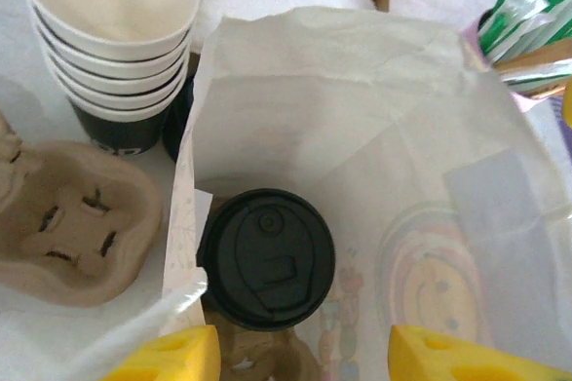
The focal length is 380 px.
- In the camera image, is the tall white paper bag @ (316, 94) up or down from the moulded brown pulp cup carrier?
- up
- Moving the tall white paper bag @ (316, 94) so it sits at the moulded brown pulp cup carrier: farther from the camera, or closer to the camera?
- farther
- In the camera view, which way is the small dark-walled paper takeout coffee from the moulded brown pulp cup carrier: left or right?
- right
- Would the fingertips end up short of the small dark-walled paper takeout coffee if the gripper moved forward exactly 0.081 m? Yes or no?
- yes
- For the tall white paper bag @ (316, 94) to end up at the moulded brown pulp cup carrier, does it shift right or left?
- left
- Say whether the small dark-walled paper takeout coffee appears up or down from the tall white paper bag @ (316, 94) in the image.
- down
